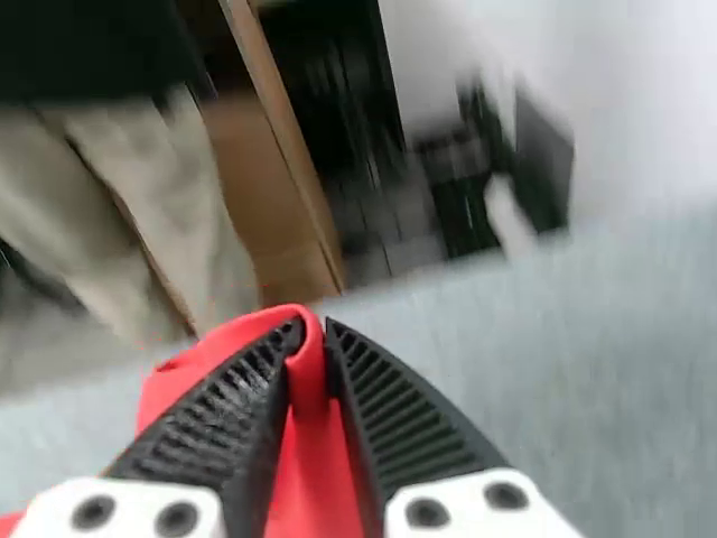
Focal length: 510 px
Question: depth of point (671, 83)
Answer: ~0.570 metres

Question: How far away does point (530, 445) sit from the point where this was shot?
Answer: ~0.364 metres

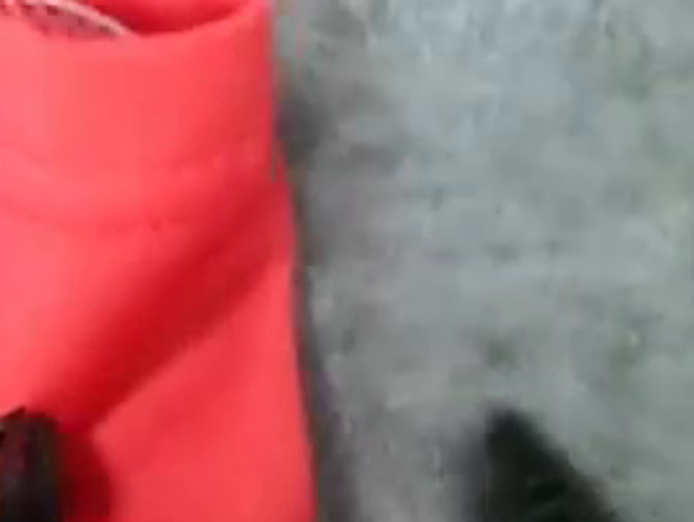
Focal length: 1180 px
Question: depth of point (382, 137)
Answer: ~0.122 metres

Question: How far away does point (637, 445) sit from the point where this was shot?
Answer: ~0.128 metres

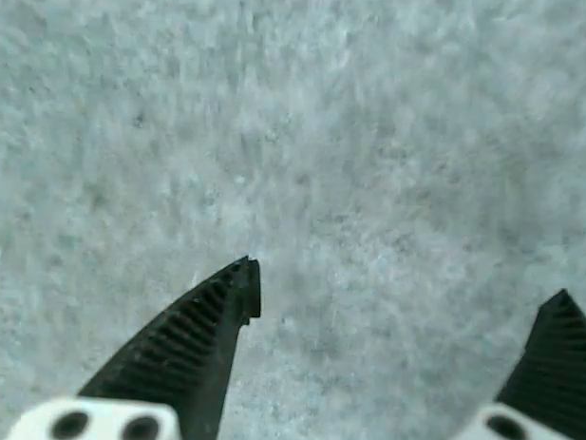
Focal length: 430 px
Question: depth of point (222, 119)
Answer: ~0.124 metres

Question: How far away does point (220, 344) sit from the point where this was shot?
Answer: ~0.099 metres

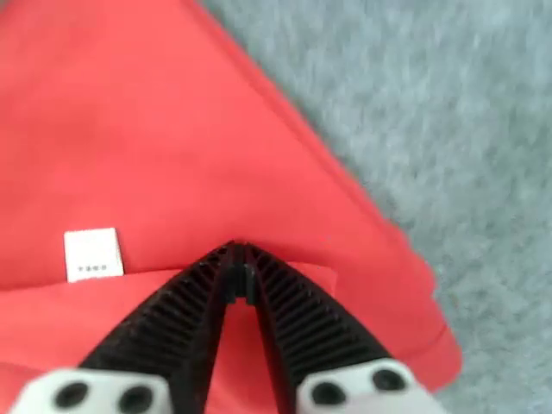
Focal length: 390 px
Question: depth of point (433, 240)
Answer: ~0.156 metres

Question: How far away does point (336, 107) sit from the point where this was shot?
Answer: ~0.136 metres

